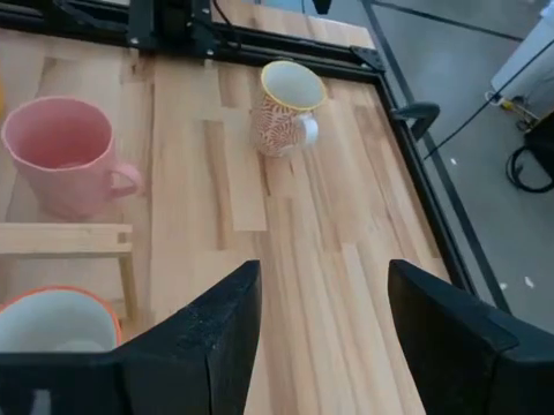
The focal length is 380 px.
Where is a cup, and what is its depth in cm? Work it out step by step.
Position in the image: (285, 125)
Endpoints: (280, 156), (297, 63)
Span in the image = √((297 - 280)² + (156 - 63)²) = 95 px
Physical span ≈ 12.2 cm
Distance = focal length · physical span / span in the image = 380 · 12.2 / 95 = 48.8 cm
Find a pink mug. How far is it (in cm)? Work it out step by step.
Position in the image: (57, 130)
Endpoints: (36, 99), (101, 210)
Span in the image = √((101 - 36)² + (210 - 99)²) = 129 px
Physical span ≈ 11.9 cm
Distance = focal length · physical span / span in the image = 380 · 11.9 / 129 = 35.1 cm
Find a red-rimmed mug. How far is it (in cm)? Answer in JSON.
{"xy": [57, 321], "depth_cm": 26.9}
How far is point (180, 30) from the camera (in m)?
0.555
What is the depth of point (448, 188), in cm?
193.4
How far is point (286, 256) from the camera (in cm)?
45.5
